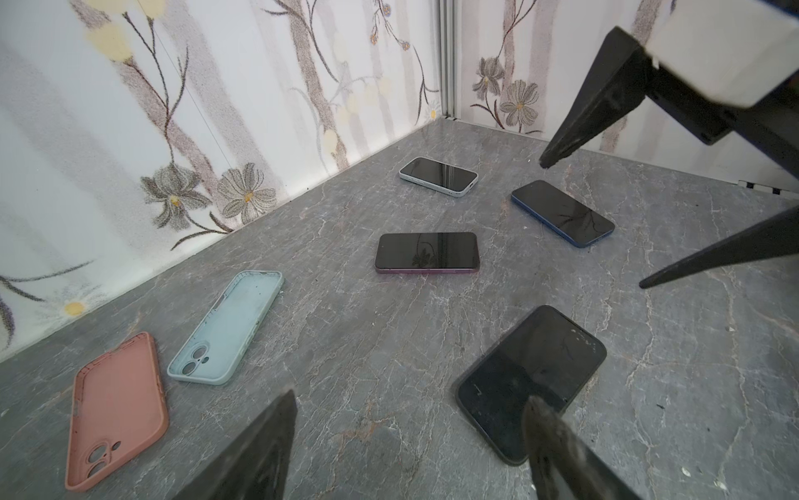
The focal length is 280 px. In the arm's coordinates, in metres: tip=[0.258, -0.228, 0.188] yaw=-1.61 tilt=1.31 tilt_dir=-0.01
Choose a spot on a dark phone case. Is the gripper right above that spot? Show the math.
Dark phone case: pixel (478, 363)
Spot straight below the gripper: below the image
Gap right in the image ≈ 0.054 m
Gap up in the image ≈ 0.099 m
Image right, in the arm's axes = (cos(yaw), sin(yaw)) = (cos(-1.61), sin(-1.61)) = (-0.039, -0.999)
Image up, in the arm's axes = (-sin(yaw), cos(yaw)) = (0.999, -0.039)
Move = gap right × image right + gap up × image up = 0.054 × (-0.039, -0.999) + 0.099 × (0.999, -0.039) = (0.097, -0.058) m
New position = tip + move = (0.258, -0.228) + (0.097, -0.058) = (0.355, -0.286) m
Distance to move = √(0.097² + (-0.058)²) = 0.113 m
Lined up (within 0.02 m)? 0.113 ≥ 0.02, so no
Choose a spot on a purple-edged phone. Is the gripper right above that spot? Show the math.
Purple-edged phone: pixel (409, 252)
Spot straight below the gripper: below the image
Gap right in the image ≈ -0.012 m
Gap up in the image ≈ 0.259 m
Image right, in the arm's axes = (cos(yaw), sin(yaw)) = (cos(-1.61), sin(-1.61)) = (-0.039, -0.999)
Image up, in the arm's axes = (-sin(yaw), cos(yaw)) = (0.999, -0.039)
Move = gap right × image right + gap up × image up = -0.012 × (-0.039, -0.999) + 0.259 × (0.999, -0.039) = (0.259, 0.002) m
New position = tip + move = (0.258, -0.228) + (0.259, 0.002) = (0.517, -0.226) m
Distance to move = √(0.259² + 0.002²) = 0.259 m
Lined up (within 0.02 m)? 0.259 ≥ 0.02, so no
